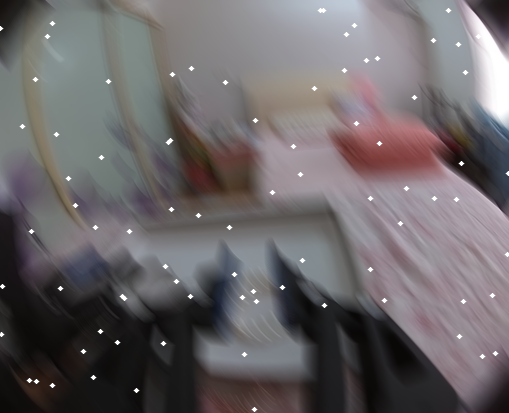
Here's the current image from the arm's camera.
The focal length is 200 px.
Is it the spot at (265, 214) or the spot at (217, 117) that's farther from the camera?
The spot at (217, 117).
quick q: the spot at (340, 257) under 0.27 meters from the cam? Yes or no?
Yes.
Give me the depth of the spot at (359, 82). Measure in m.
About 1.62 meters.
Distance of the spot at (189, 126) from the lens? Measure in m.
About 1.86 meters.
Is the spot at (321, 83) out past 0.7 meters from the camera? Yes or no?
Yes.
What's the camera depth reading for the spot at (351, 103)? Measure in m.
About 1.66 meters.
